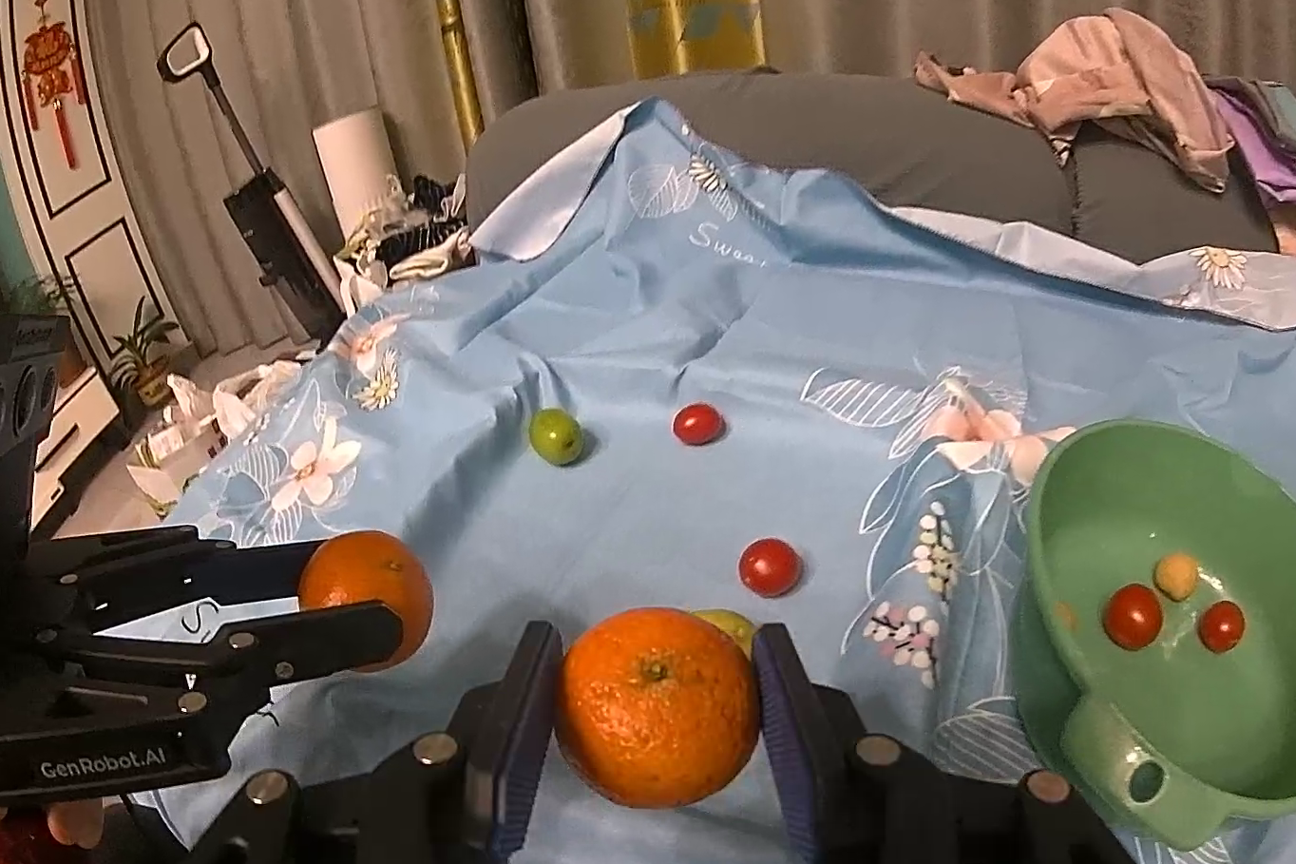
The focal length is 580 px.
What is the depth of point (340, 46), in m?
0.92
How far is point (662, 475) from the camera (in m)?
0.35
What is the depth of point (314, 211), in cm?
126.8
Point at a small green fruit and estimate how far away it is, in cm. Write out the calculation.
Pixel: (556, 434)
Opposite edges: (533, 417), (579, 456)
Size in the image = √((579 - 533)² + (456 - 417)²) = 60 px
Real size ≈ 3.9 cm
Depth = focal length · real size / size in the image = 580 · 3.9 / 60 = 37.7 cm
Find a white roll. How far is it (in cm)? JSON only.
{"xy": [355, 156], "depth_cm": 95.5}
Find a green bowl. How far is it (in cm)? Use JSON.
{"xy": [1158, 486], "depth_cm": 22.3}
